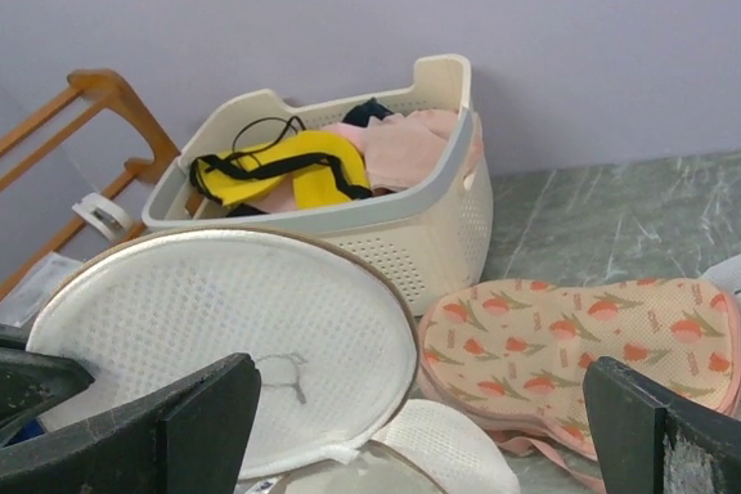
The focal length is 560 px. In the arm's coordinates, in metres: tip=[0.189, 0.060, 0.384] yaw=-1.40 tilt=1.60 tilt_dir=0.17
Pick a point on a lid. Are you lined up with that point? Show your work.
Lid: at (193, 295)
Spot straight below the gripper: below the image
Gap right in the image: about -0.099 m
Gap up in the image: about 0.060 m
Image right, in the arm's axes = (cos(yaw), sin(yaw)) = (cos(-1.40), sin(-1.40)) = (0.170, -0.985)
Image up, in the arm's axes = (-sin(yaw), cos(yaw)) = (0.985, 0.170)
Move = gap right * image right + gap up * image up = -0.099 * (0.170, -0.985) + 0.060 * (0.985, 0.170) = (0.042, 0.108) m
Target = tip + move = (0.189, 0.060) + (0.042, 0.108) = (0.231, 0.168) m
Distance to move = sqrt(0.042^2 + 0.108^2) = 0.116 m
Lined up (within 0.02 m)? 0.116 >= 0.02, so no
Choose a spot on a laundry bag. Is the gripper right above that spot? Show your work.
Laundry bag: at (395, 489)
Spot straight below the gripper: below the image
Gap right in the image: about -0.069 m
Gap up in the image: about 0.041 m
Image right, in the arm's axes = (cos(yaw), sin(yaw)) = (cos(-1.40), sin(-1.40)) = (0.170, -0.985)
Image up, in the arm's axes = (-sin(yaw), cos(yaw)) = (0.985, 0.170)
Move = gap right * image right + gap up * image up = -0.069 * (0.170, -0.985) + 0.041 * (0.985, 0.170) = (0.029, 0.075) m
Target = tip + move = (0.189, 0.060) + (0.029, 0.075) = (0.218, 0.135) m
Distance to move = sqrt(0.029^2 + 0.075^2) = 0.080 m
Lined up (within 0.02 m)? 0.080 >= 0.02, so no
